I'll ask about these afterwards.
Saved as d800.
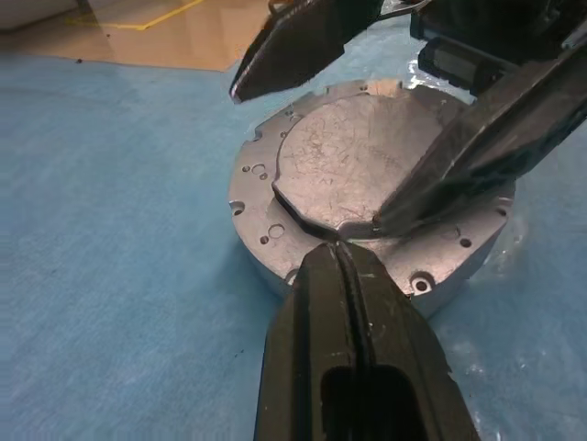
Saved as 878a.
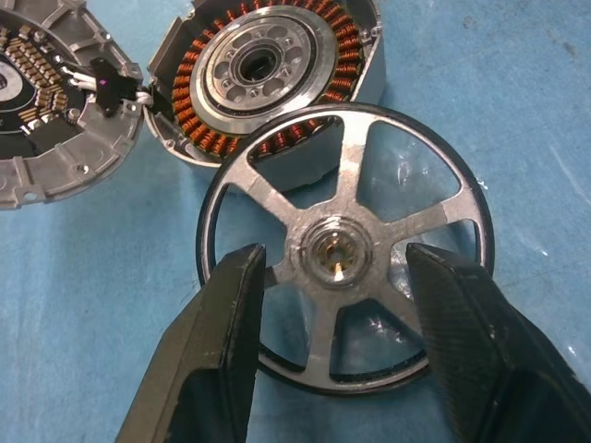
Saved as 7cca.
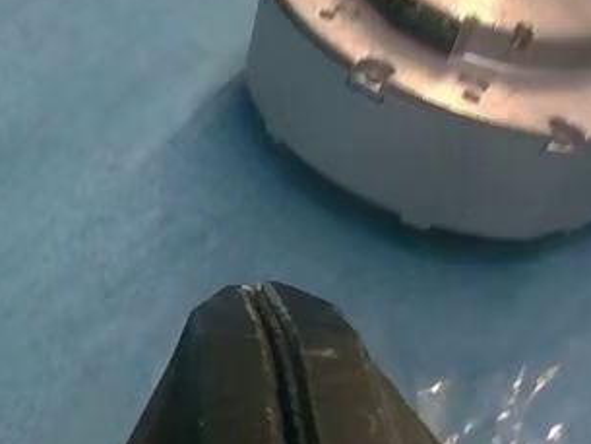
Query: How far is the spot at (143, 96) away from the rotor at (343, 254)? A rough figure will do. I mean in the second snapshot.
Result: 10 cm.
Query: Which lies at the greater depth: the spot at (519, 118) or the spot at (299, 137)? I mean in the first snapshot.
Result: The spot at (299, 137).
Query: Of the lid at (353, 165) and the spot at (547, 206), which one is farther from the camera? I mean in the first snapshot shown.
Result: The spot at (547, 206).
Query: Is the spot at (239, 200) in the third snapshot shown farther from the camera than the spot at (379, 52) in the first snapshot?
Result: No.
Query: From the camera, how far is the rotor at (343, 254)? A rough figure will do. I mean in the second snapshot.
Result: 10 cm.
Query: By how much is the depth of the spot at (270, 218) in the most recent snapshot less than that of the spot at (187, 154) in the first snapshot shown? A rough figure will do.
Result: 4 cm.
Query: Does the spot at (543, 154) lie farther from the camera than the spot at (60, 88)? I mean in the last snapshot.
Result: No.
